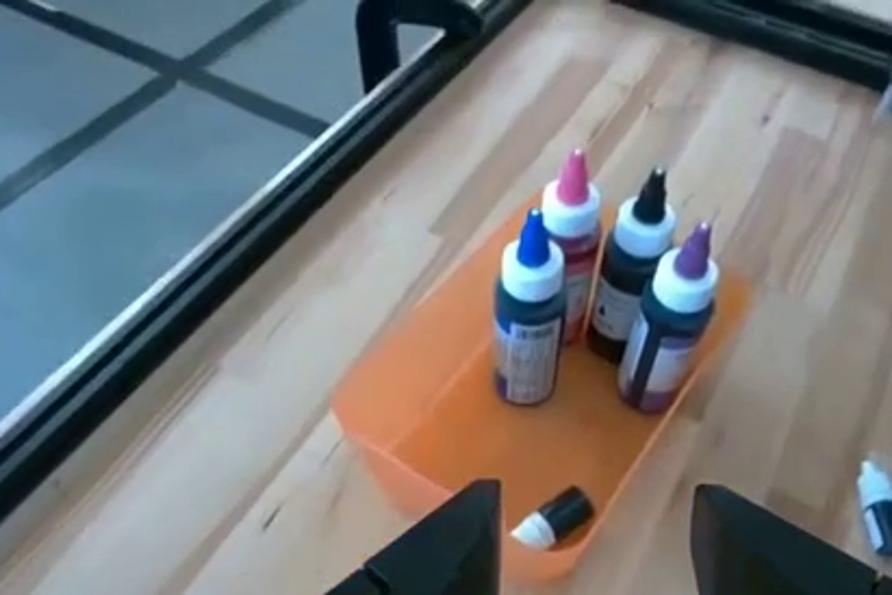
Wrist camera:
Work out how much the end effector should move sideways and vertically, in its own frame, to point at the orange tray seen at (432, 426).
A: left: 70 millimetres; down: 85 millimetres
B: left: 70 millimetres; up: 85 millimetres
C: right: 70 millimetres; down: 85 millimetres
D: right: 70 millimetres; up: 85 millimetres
A
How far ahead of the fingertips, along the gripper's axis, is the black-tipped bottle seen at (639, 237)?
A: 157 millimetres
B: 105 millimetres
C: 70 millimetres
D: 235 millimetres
D
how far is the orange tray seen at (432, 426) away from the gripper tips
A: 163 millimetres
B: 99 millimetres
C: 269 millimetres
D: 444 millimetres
C
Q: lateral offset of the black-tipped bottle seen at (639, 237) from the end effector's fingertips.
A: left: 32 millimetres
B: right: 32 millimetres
B
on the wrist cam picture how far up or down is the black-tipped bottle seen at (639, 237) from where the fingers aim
Up: 14 millimetres
